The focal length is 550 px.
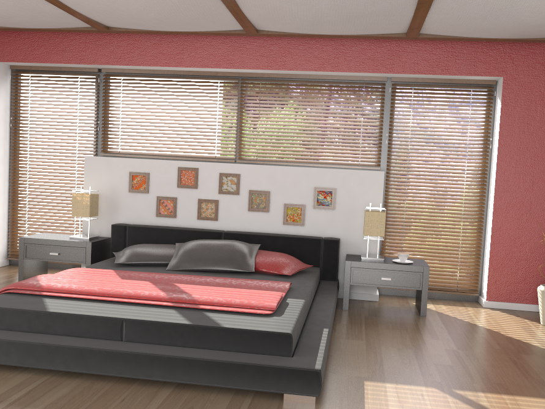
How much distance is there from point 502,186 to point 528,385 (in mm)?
2276

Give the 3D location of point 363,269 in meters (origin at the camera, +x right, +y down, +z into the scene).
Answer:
(0.77, 0.55, 4.59)

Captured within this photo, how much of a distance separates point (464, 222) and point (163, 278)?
294 centimetres

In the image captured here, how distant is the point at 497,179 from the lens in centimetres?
490

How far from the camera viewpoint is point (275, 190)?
512 cm

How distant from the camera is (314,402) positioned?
8.82 feet

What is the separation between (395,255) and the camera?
5261 millimetres

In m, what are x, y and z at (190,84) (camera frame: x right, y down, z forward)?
(-0.81, -1.20, 5.49)

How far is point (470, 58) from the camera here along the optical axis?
192 inches

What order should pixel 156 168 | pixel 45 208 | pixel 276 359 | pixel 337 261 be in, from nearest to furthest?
pixel 276 359
pixel 337 261
pixel 156 168
pixel 45 208

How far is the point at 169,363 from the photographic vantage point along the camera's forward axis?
2767mm

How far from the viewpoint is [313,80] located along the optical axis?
209 inches

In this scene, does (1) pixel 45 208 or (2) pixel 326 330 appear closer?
(2) pixel 326 330

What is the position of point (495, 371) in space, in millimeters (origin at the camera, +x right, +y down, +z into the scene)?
(1357, 1018, 3274)

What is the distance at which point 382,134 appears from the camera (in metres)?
5.24

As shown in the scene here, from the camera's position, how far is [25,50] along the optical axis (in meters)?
5.55

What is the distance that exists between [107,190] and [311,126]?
2.09 meters

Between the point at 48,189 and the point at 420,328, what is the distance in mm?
3984

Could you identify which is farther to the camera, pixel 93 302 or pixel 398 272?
pixel 398 272

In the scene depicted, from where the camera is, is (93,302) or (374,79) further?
(374,79)

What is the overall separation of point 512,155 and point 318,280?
209 centimetres

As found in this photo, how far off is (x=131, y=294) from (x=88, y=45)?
312 centimetres

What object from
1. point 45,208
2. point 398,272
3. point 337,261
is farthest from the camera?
point 45,208
